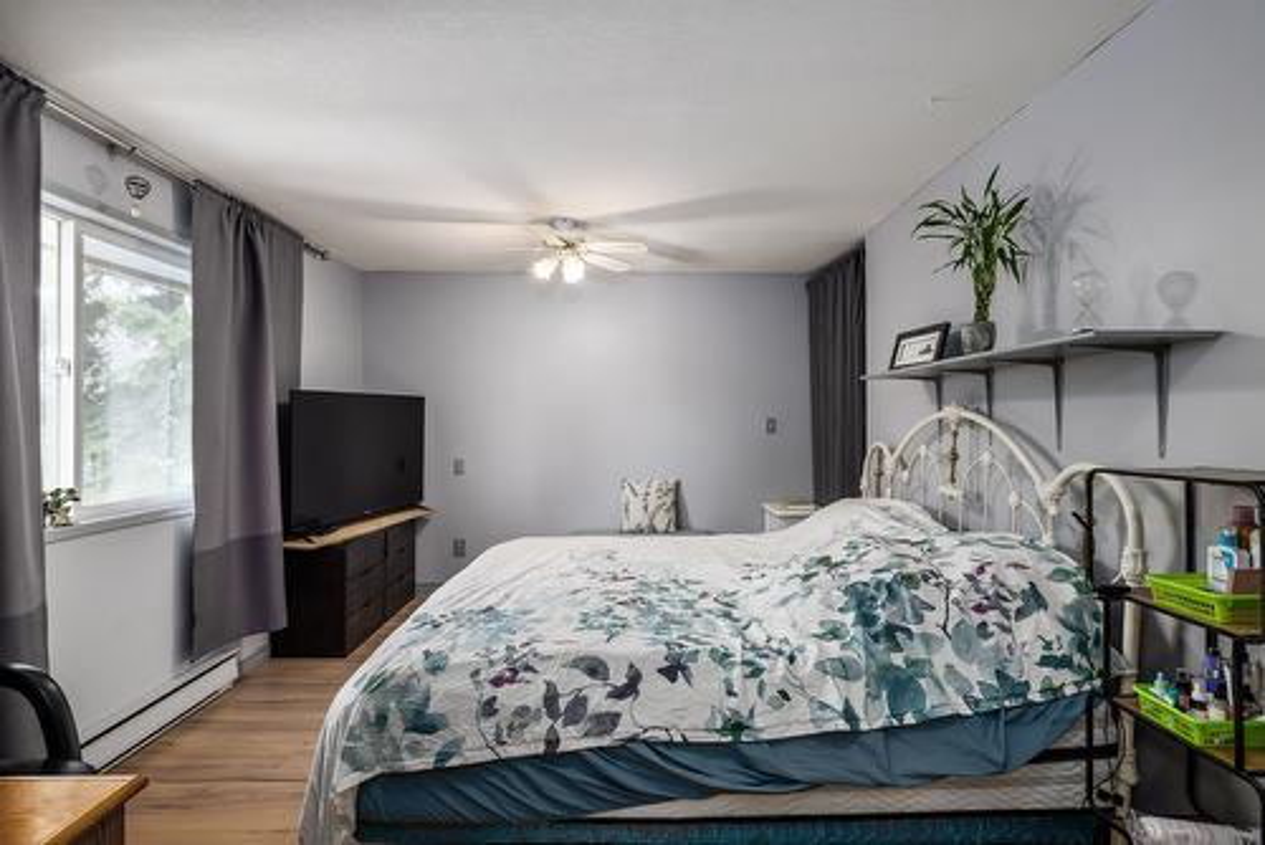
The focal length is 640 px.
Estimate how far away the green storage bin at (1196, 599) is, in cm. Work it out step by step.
Opposite edges: (1146, 577), (1261, 615)
Physical size ≈ 25.1 cm
Apparent size = sqrt((1261 - 1146)^2 + (615 - 577)^2) = 121 px
Depth = focal length * physical size / apparent size = 640 * 25.1 / 121 = 132.8 cm
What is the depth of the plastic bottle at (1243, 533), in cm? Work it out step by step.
Opposite edges: (1243, 503), (1252, 556)
Physical size ≈ 11.0 cm
Apparent size = sqrt((1252 - 1243)^2 + (556 - 503)^2) = 54 px
Depth = focal length * physical size / apparent size = 640 * 11.0 / 54 = 130.4 cm
